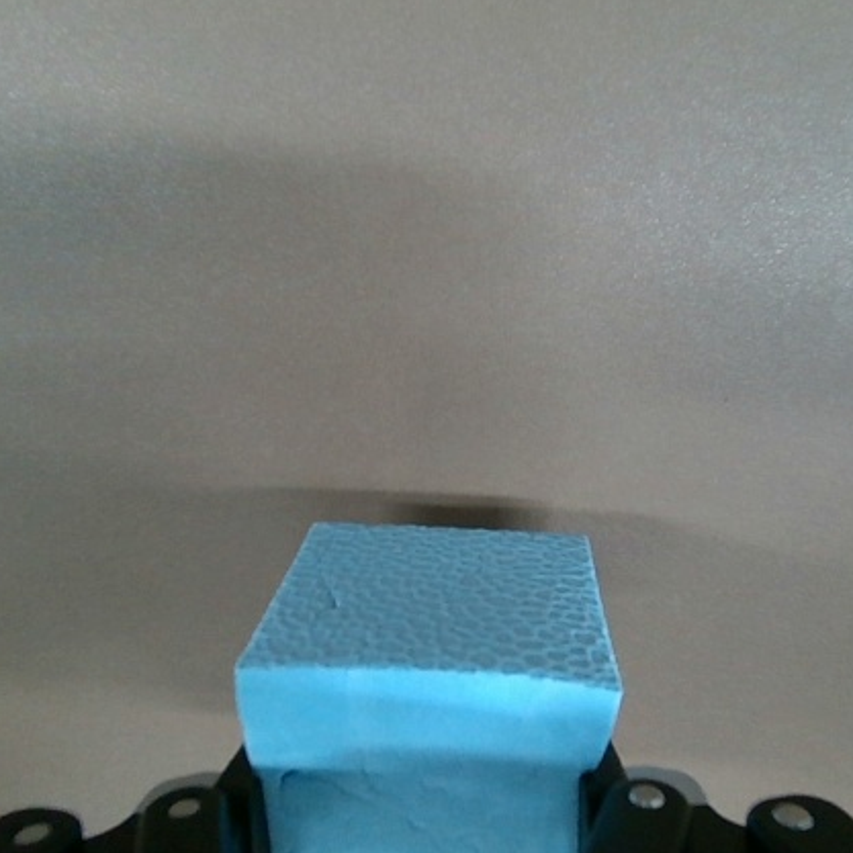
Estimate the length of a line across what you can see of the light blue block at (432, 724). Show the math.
Real size ≈ 5.6 cm
Edges: (244, 724), (612, 724)
Size in the image = 612 - 244 = 368 px
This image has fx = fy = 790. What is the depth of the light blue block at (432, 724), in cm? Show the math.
Depth = focal length × real size / size in the image = 790 × 5.6 / 368 = 12.0 cm
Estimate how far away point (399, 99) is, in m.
0.17
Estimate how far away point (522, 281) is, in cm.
18.3
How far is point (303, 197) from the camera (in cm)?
17.8
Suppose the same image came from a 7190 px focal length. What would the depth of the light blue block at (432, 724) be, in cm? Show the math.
Depth = focal length × real size / size in the image = 7190 × 5.6 / 368 = 109.4 cm
